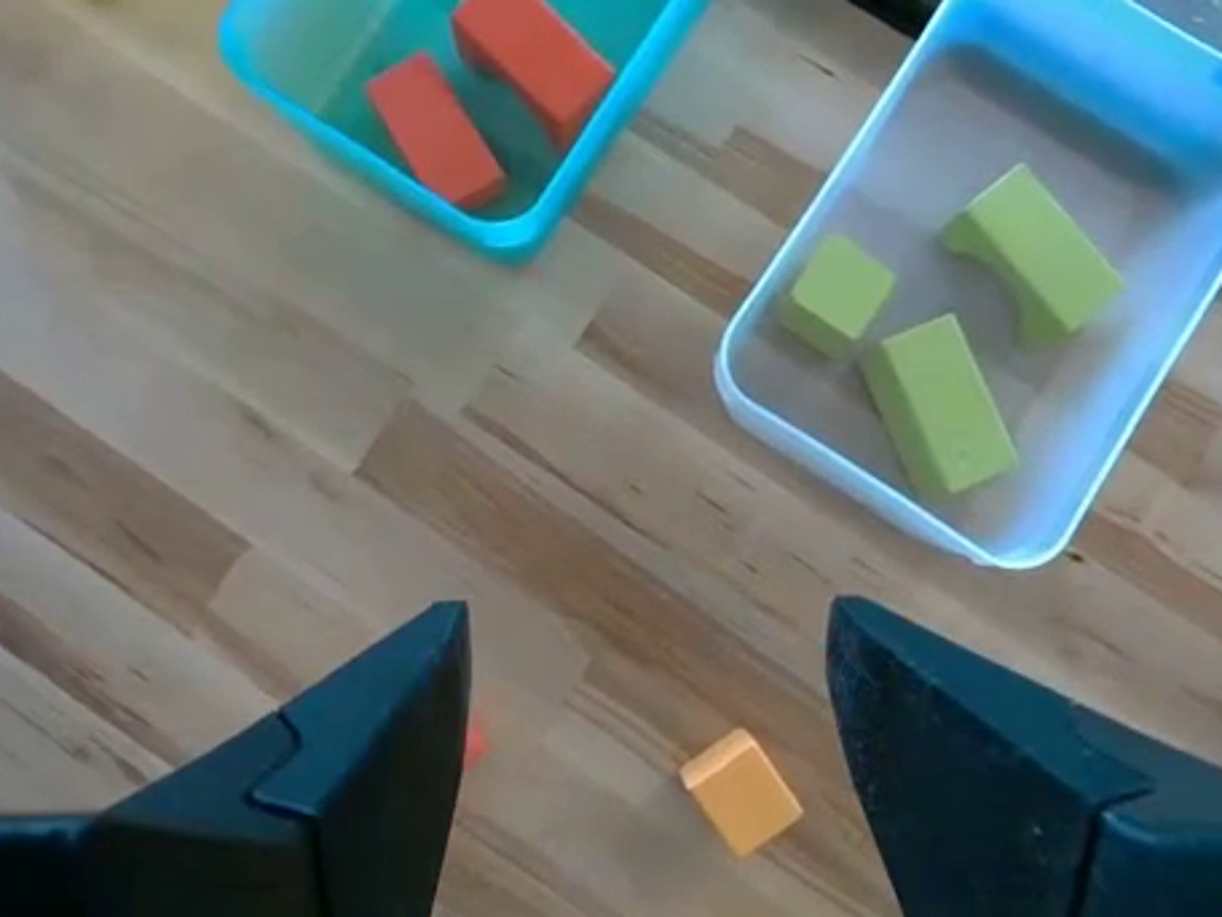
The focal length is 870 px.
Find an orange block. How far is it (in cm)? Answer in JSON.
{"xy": [438, 138], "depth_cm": 33.5}
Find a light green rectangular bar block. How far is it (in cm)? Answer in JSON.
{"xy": [931, 398], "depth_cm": 31.2}
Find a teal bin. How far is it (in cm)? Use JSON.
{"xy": [306, 49], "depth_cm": 33.8}
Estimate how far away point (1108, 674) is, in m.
0.336
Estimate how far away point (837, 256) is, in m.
0.317
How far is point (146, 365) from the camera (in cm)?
34.9
